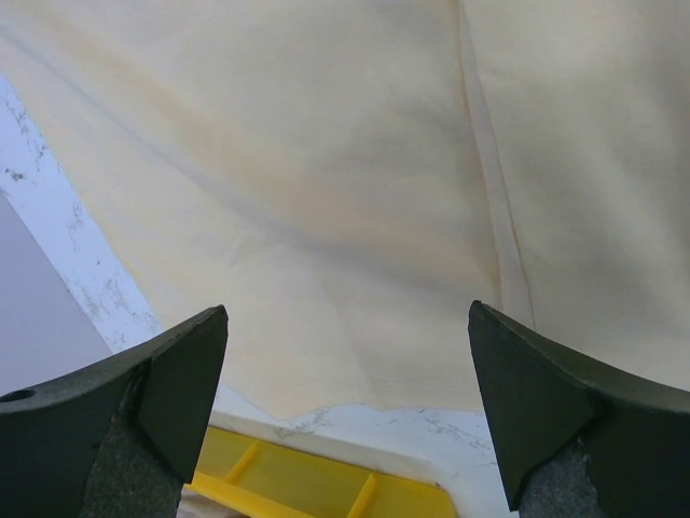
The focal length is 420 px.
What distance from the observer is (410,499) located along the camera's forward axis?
0.272m

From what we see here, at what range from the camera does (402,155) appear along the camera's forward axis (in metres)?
0.167

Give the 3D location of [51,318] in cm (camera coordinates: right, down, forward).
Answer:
(-30.2, 5.9, 42.2)

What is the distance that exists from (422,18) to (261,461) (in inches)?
13.35

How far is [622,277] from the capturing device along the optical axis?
0.486 ft

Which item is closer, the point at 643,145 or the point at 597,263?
the point at 643,145

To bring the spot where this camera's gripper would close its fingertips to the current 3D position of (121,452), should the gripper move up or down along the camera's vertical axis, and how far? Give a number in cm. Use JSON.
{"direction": "down", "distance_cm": 1.9}

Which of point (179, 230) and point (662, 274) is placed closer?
point (662, 274)

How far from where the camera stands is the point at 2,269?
15.38 inches

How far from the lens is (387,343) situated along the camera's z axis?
0.229 m

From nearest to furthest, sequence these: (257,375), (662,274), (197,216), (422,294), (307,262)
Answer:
(662,274)
(422,294)
(307,262)
(197,216)
(257,375)

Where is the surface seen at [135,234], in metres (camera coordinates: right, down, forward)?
(-0.158, -0.019, 0.307)

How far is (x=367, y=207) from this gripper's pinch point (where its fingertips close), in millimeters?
59

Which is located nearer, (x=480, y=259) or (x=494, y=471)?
(x=480, y=259)

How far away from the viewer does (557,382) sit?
0.085 m

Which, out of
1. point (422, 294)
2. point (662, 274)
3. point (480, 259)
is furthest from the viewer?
point (422, 294)

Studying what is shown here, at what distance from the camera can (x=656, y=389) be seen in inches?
3.00

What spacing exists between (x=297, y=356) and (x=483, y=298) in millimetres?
143

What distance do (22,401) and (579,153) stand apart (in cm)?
15.4

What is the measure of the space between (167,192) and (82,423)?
214 mm

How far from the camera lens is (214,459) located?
1.208 feet

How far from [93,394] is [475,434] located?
0.206 m

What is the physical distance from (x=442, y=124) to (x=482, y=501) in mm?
230

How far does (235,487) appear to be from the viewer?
31.9 cm

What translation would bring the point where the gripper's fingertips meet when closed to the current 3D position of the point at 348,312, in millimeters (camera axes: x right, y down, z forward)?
(1, 10, 82)

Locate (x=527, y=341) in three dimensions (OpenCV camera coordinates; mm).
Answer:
(44, 20, 105)

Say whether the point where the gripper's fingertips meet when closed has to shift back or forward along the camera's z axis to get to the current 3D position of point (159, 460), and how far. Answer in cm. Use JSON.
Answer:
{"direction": "back", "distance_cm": 5.3}
